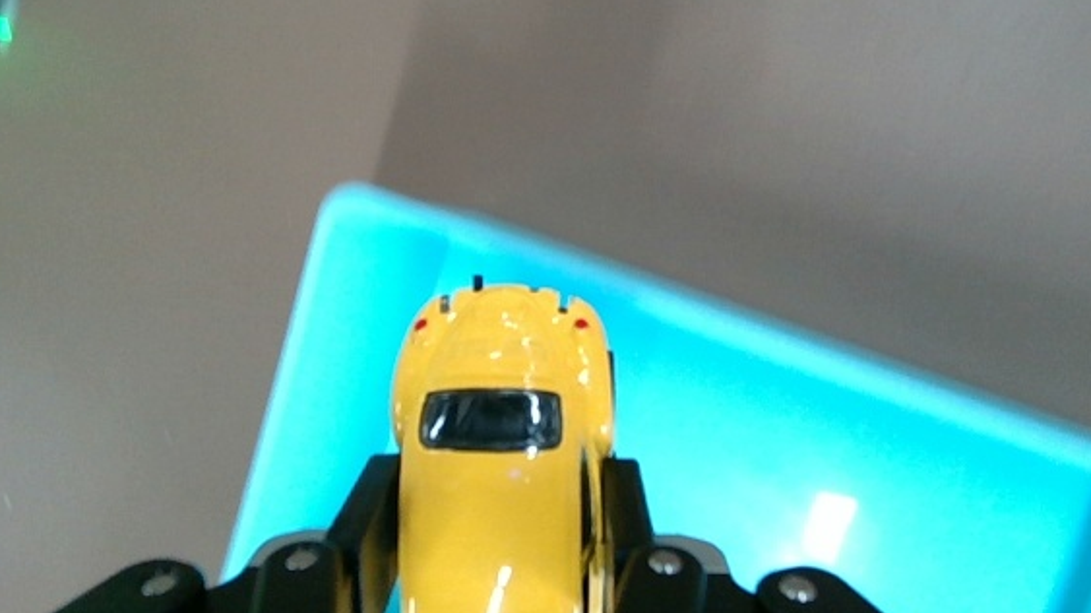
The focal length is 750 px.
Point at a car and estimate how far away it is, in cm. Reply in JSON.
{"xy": [502, 379], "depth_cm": 14.6}
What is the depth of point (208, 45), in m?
0.376
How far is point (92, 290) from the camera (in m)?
0.400
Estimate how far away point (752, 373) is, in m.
0.320
